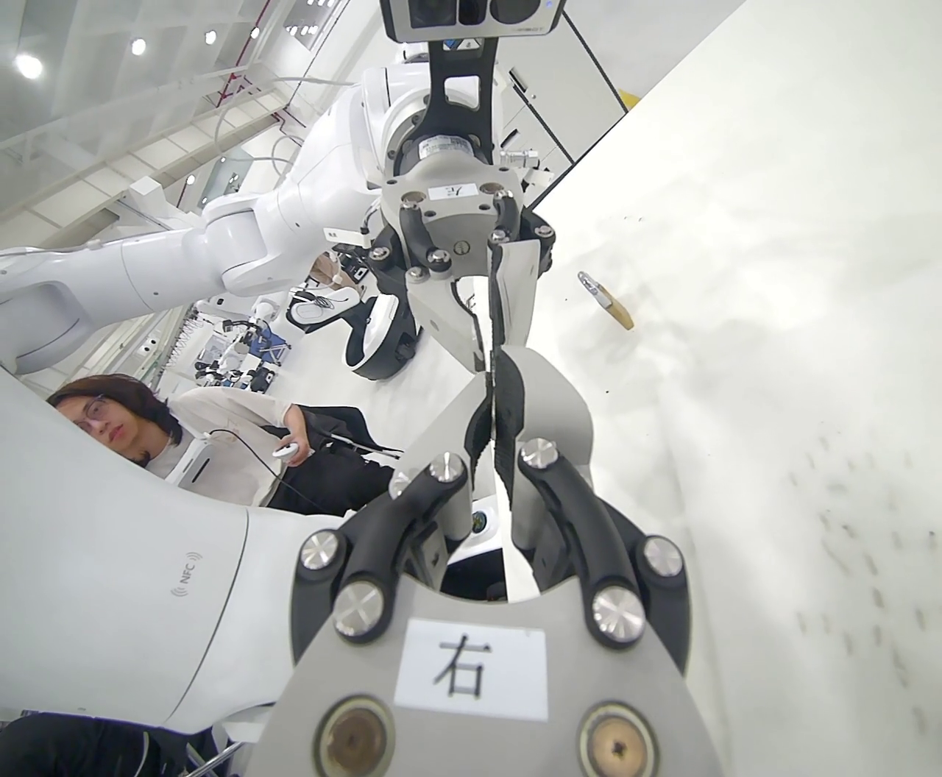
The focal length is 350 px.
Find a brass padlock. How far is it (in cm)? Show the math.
Pixel: (608, 302)
Edges: (578, 272), (633, 328)
Apparent size = √((633 - 578)² + (328 - 272)²) = 78 px
Real size ≈ 7.1 cm
Distance from the camera = focal length × real size / apparent size = 350 × 7.1 / 78 = 31.9 cm
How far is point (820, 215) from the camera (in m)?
0.227
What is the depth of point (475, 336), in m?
0.136
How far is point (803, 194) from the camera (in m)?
0.243
